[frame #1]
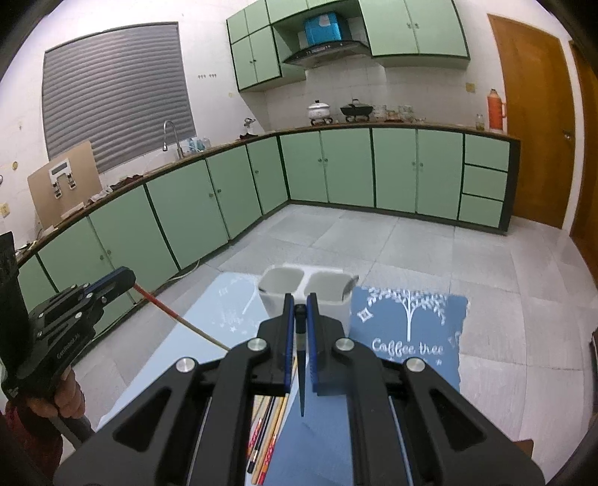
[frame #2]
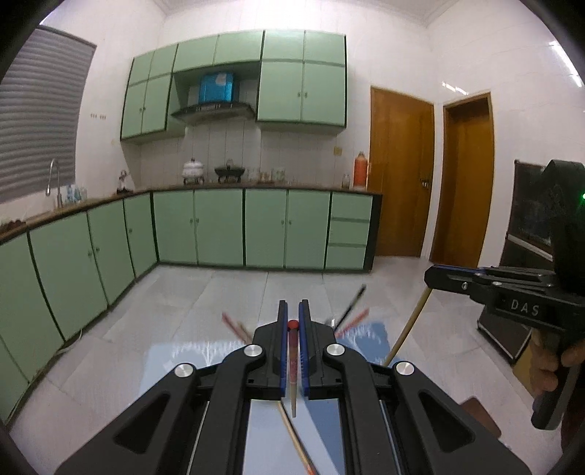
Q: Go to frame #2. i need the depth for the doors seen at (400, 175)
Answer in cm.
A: Depth: 229cm.
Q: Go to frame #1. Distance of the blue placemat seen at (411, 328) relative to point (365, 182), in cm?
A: Looks like 166cm.
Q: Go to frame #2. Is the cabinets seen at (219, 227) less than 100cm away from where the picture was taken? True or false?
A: false
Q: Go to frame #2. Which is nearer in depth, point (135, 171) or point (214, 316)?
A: The closer one is point (214, 316).
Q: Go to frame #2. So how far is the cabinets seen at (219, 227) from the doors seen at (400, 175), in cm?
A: ~204cm
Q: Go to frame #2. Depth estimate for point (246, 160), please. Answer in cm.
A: Roughly 222cm.
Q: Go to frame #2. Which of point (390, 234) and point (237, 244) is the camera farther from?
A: I'd go with point (390, 234).
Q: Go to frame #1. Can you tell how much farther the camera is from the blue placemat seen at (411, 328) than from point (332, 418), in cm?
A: Around 11cm, I think.
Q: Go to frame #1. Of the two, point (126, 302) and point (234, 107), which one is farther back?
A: Point (234, 107) sits farther back.
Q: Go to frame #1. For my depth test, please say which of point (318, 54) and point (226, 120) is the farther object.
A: Point (226, 120) is farther.
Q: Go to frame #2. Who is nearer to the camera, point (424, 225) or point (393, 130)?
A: The nearer one is point (393, 130).
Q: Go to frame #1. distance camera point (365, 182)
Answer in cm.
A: About 184cm from the camera.
